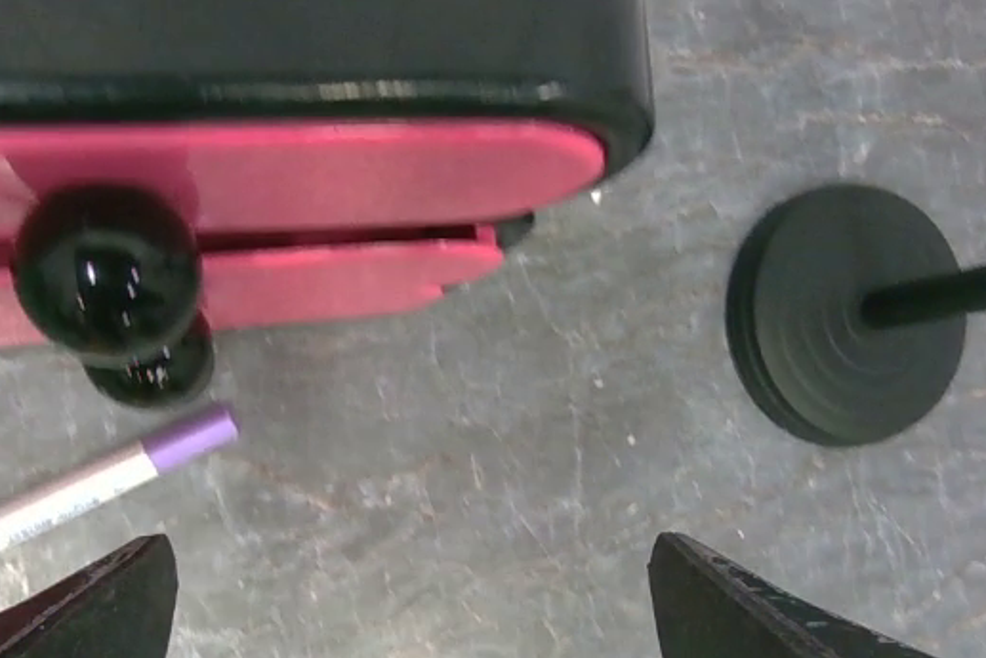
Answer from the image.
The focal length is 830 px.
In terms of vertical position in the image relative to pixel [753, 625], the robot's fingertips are further up.
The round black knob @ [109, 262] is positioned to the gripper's left.
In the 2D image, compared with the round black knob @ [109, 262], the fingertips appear lower.
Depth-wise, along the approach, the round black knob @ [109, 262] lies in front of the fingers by 2.8 cm.
